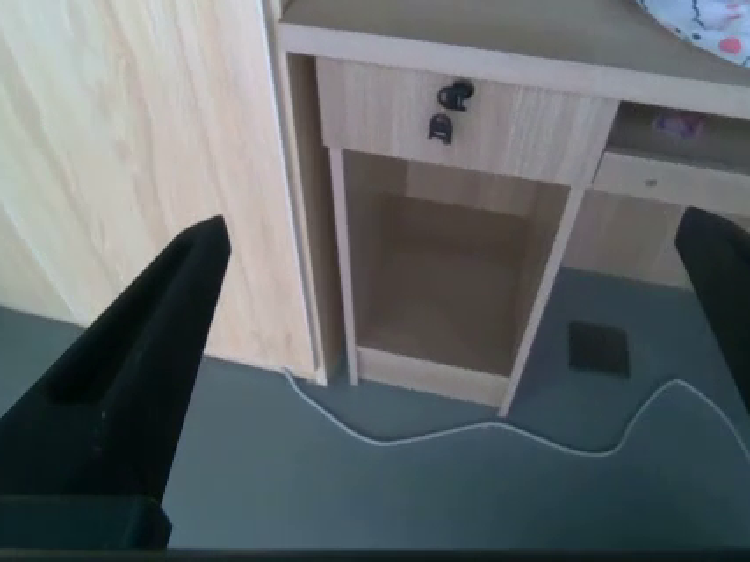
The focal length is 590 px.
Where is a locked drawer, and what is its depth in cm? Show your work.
Position in the image: (527, 132)
Endpoints: (320, 101), (603, 144)
Size in the image = √((603 - 320)² + (144 - 101)²) = 286 px
Actual size ≈ 28.3 cm
Depth = focal length × actual size / size in the image = 590 × 28.3 / 286 = 58.4 cm
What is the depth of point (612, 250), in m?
1.165
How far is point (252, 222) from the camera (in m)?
0.731
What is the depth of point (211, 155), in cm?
66.1
